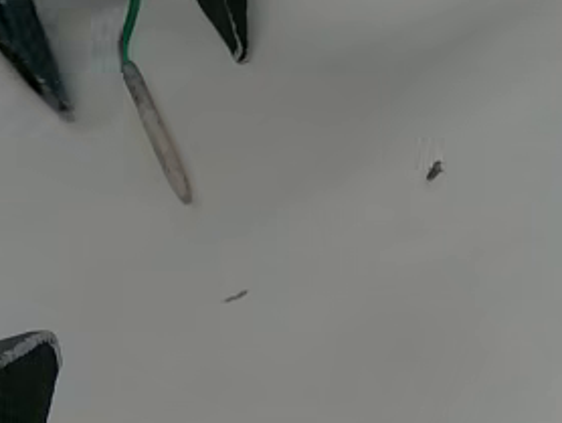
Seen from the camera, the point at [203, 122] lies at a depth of 22.0 centimetres.
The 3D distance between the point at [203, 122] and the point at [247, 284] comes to 5.6 centimetres.
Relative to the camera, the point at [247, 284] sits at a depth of 18.5 centimetres.
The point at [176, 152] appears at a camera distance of 21.3 centimetres.
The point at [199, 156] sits 21.2 centimetres from the camera.
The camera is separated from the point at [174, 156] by 21.1 centimetres.
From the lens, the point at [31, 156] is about 21.3 centimetres away.
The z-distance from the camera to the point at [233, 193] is 20.4 centimetres.
